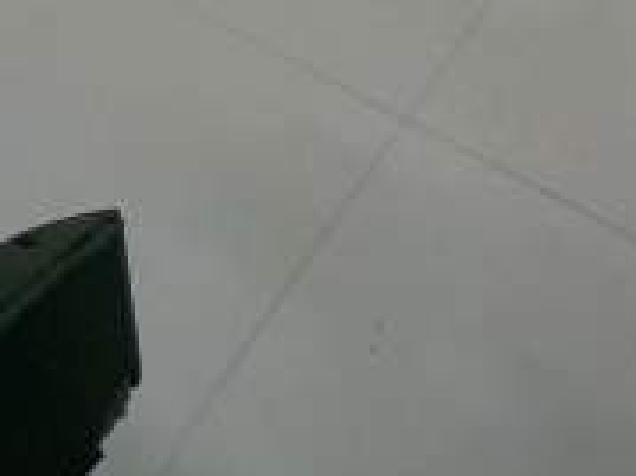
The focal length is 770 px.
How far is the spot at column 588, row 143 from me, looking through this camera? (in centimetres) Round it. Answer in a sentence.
The depth of the spot at column 588, row 143 is 17 centimetres.
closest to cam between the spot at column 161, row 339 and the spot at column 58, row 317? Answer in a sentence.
Of the spot at column 161, row 339 and the spot at column 58, row 317, nearest the camera position is the spot at column 58, row 317.
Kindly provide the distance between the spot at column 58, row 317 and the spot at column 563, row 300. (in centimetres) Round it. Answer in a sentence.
From the spot at column 58, row 317 to the spot at column 563, row 300 it is 11 centimetres.
